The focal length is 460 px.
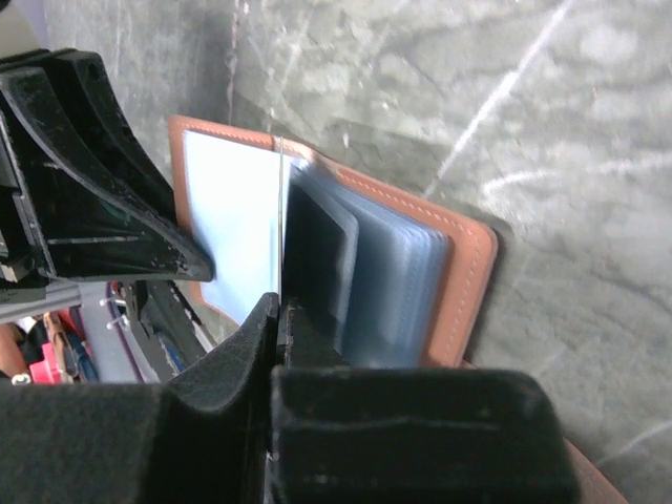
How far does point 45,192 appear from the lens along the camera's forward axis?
7.90 inches

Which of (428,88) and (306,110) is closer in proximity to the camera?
(428,88)

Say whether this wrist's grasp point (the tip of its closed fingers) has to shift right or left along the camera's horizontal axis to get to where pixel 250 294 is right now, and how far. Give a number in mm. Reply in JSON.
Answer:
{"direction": "left", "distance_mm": 23}

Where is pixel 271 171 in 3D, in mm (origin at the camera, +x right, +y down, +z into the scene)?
(-25, -31, 174)

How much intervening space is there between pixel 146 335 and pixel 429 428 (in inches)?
16.69

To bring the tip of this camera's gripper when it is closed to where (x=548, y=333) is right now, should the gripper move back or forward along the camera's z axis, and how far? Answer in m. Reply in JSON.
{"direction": "back", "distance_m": 0.035}

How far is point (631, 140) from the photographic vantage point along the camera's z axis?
0.092 metres

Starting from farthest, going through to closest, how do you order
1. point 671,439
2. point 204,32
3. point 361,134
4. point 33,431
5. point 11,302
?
point 11,302 > point 204,32 > point 361,134 > point 671,439 > point 33,431

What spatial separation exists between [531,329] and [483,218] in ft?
0.098

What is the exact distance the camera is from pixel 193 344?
32.4 centimetres

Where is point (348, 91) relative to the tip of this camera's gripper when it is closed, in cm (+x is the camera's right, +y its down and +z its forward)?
(2.1, -7.1, 0.1)

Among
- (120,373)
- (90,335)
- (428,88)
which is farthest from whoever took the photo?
(90,335)

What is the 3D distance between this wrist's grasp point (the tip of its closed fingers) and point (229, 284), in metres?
0.080

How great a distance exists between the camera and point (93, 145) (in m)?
0.215

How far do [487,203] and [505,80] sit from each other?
0.030m

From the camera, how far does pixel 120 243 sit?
0.220m

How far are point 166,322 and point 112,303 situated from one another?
0.198m

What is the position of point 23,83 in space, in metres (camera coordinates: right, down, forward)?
(-0.126, -0.068, 0.173)

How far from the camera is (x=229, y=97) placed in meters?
0.212

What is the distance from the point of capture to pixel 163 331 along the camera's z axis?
376 mm

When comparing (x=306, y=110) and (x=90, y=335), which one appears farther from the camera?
(x=90, y=335)

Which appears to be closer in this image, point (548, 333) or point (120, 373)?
point (548, 333)

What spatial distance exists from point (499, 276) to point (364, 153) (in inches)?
2.29

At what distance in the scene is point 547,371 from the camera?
116mm

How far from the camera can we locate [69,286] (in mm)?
635

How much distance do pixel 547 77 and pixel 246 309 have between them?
0.160 metres

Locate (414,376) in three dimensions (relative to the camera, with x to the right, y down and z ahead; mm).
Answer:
(6, 9, 34)
